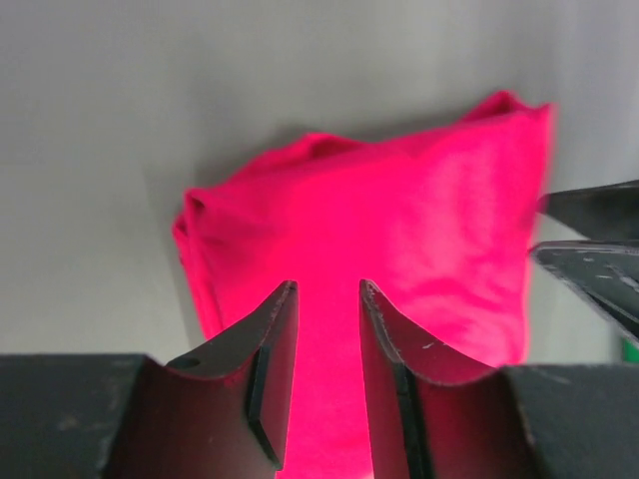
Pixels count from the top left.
the spot at pixel (x=0, y=199) depth estimate ... 131 mm.
measured depth of the spot at pixel (x=52, y=269) ... 144 mm.
distant one of the spot at pixel (x=319, y=111), the spot at pixel (x=149, y=183) ... The spot at pixel (x=319, y=111).
camera range to the spot at pixel (x=99, y=333) ... 159 mm.
distance from camera to the spot at pixel (x=93, y=175) ... 142 mm.
sensor-to-spot at pixel (x=370, y=327) distance ... 98 mm.
